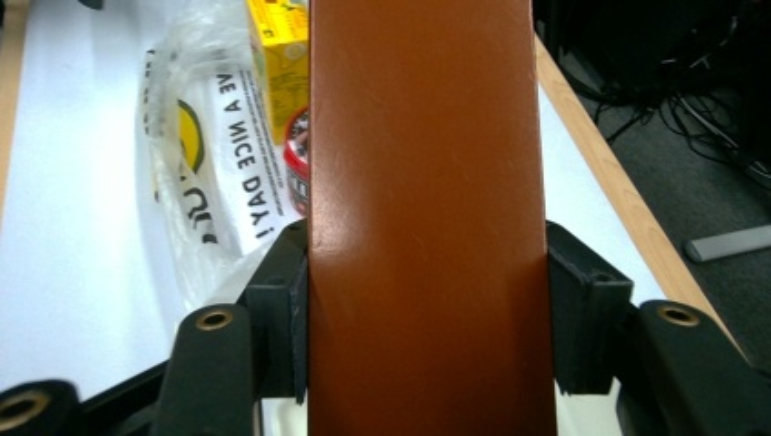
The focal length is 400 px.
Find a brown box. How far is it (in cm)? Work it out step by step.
Pixel: (422, 209)
Opposite edges: (310, 217), (542, 217)
Apparent size = 542 - 310 = 232 px
True size ≈ 4.8 cm
Distance from the camera = focal length · true size / apparent size = 400 · 4.8 / 232 = 8.3 cm
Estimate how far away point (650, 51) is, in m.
1.32
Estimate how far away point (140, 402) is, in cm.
6.2
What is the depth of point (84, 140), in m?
0.32
